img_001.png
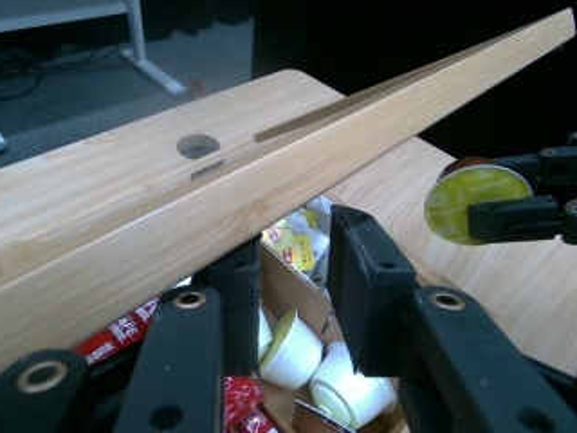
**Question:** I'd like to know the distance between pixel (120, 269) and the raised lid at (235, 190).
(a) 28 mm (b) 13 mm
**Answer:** a

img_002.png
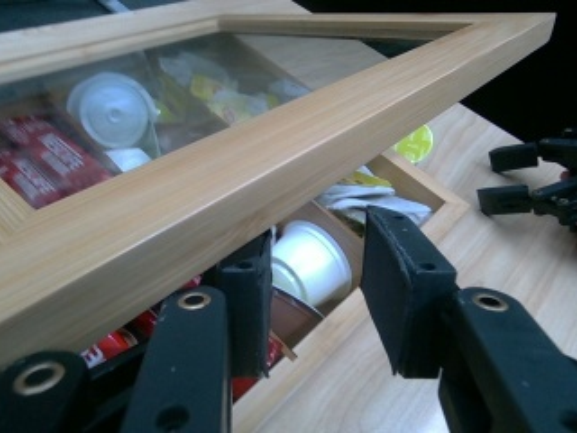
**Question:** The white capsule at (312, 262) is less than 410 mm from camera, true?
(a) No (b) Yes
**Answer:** b

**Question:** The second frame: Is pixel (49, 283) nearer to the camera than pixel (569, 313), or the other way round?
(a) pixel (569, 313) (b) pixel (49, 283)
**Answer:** b

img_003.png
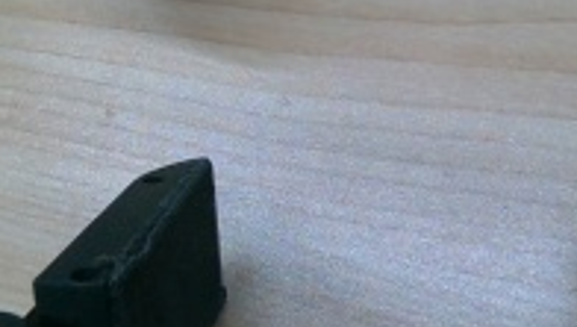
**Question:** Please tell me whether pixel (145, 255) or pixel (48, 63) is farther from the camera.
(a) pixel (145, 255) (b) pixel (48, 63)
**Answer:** b

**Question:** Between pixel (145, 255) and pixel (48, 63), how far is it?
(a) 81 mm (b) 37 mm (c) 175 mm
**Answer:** a

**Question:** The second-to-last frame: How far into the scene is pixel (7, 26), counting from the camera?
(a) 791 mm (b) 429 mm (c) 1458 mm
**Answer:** c

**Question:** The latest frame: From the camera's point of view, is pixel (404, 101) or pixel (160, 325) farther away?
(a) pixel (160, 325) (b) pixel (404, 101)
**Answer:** b

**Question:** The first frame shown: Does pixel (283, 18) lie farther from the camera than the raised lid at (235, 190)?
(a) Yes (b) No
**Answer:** a

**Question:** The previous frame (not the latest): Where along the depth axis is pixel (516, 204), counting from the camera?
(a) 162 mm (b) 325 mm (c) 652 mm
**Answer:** b

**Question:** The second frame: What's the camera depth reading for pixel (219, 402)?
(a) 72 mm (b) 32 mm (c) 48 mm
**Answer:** c

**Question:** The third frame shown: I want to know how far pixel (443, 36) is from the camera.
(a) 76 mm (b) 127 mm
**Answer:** b

